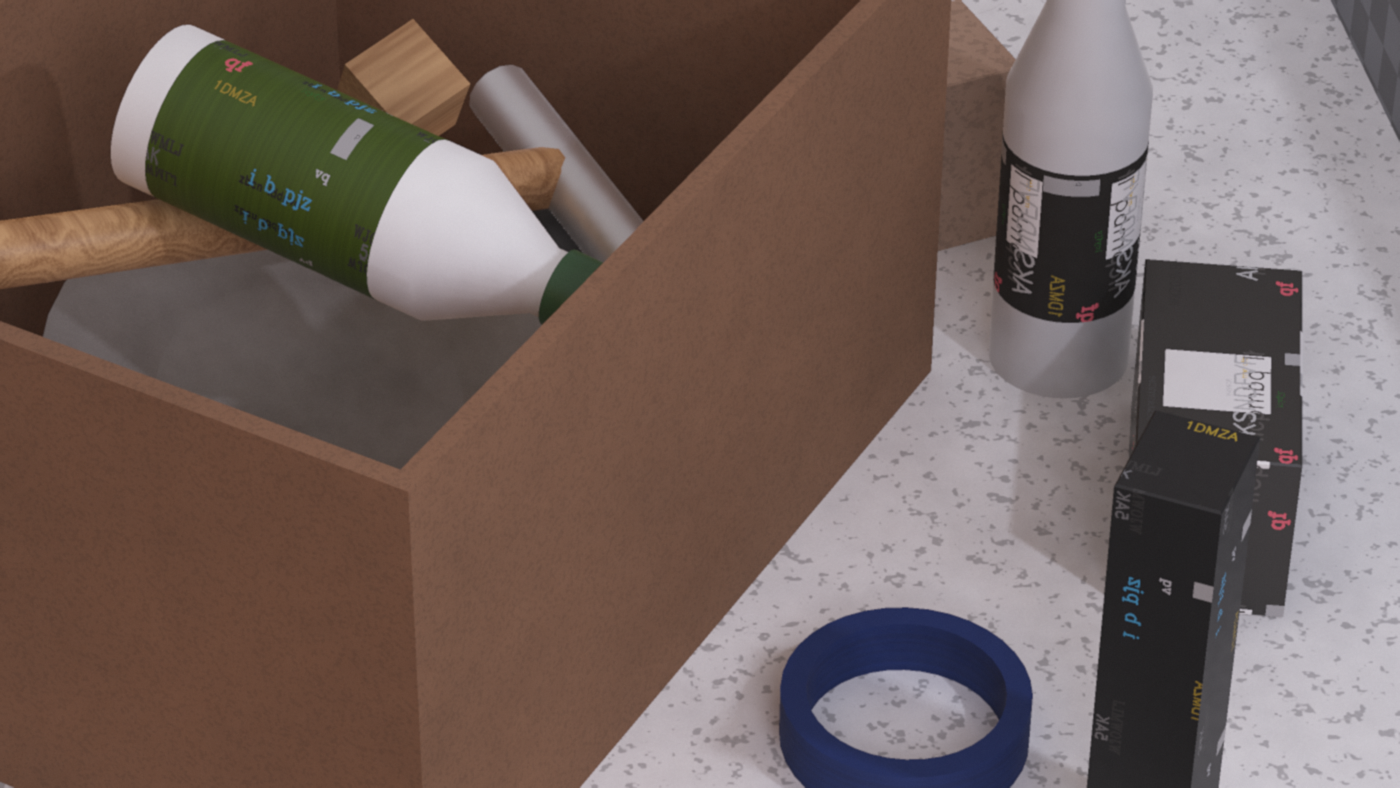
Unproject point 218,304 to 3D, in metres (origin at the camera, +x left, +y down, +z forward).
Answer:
(0.190, -0.035, 1.601)

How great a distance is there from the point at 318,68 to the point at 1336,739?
54.4 cm

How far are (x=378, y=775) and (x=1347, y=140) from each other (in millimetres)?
664

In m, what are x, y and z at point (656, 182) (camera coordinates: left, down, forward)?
(0.019, -0.091, 1.743)

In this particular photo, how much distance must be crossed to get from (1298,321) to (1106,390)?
0.382 feet

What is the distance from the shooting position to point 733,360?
1535 mm

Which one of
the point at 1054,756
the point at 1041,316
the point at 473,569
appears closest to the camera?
the point at 473,569

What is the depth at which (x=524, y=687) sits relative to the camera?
1.456 metres

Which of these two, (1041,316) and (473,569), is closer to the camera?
(473,569)

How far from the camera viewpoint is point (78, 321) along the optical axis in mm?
1570

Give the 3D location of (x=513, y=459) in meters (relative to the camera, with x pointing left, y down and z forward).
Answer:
(0.064, 0.022, 1.388)

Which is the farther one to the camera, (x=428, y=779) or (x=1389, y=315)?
(x=1389, y=315)

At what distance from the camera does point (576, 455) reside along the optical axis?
1.433 meters

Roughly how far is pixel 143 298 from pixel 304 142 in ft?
0.467

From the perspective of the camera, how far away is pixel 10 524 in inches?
56.71

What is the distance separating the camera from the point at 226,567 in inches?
54.82

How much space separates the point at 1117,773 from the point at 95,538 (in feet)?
1.218

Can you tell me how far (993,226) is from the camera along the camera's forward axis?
5.929 feet

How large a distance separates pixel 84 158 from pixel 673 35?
0.249 m

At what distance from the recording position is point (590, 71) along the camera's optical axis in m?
1.727

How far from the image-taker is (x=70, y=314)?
157.1 centimetres

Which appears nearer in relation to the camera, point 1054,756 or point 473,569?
point 473,569

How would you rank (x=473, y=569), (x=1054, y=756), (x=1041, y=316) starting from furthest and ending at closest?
(x=1041, y=316) → (x=1054, y=756) → (x=473, y=569)
